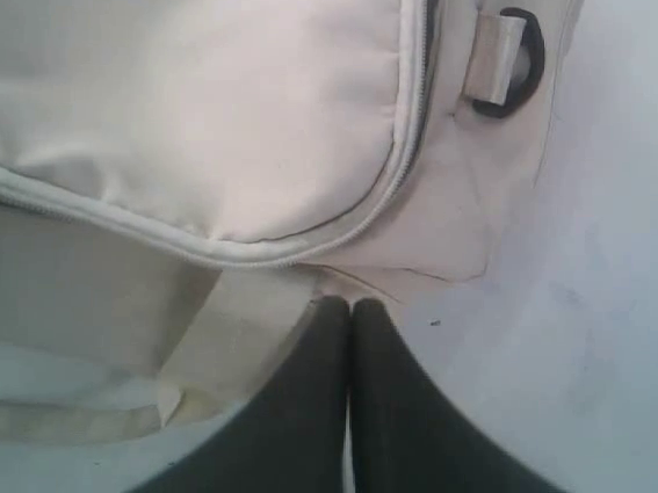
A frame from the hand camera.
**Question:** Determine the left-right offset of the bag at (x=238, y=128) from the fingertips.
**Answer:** left by 44 millimetres

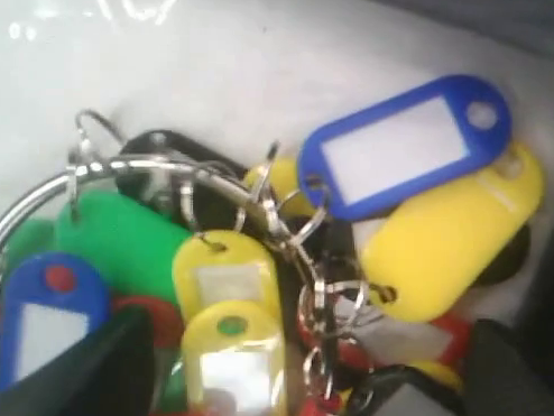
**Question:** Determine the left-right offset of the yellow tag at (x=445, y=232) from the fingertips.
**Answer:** right by 27 millimetres

